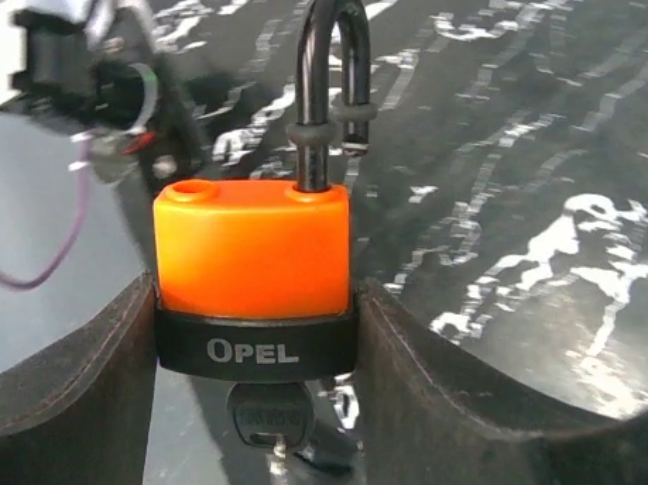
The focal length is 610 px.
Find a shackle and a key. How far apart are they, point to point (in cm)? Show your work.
Shackle: at (333, 7), depth ≈ 12.4 cm
Key: at (271, 409), depth ≈ 14.4 cm
Gap in the image plane ≈ 8.9 cm
Depth gap = 14.4 − 12.4 = 2.0 cm
Straight-line distance = √(gap in the image plane² + depth gap²) = √(8.9² + 2.0²) = 9.1 cm
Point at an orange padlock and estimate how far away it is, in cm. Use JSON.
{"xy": [254, 285], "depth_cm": 12.9}
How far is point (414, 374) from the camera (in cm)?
8.6
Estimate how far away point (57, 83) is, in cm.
45.6
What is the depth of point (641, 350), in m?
0.306
